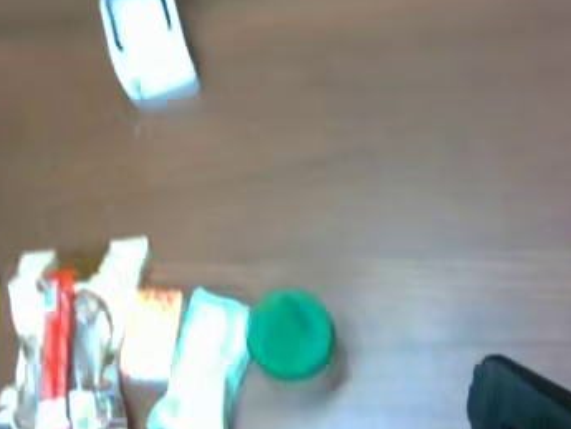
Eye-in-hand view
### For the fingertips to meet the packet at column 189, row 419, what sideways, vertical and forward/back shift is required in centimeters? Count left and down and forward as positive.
(2.4, 30.4, 26.2)

